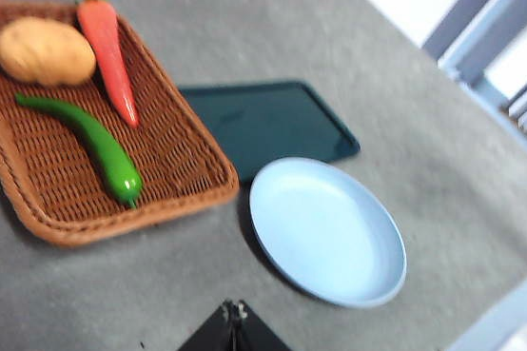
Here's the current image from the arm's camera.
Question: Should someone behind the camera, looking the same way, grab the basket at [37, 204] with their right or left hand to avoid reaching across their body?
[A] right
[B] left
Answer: B

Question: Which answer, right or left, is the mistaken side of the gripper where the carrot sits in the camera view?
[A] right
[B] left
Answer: A

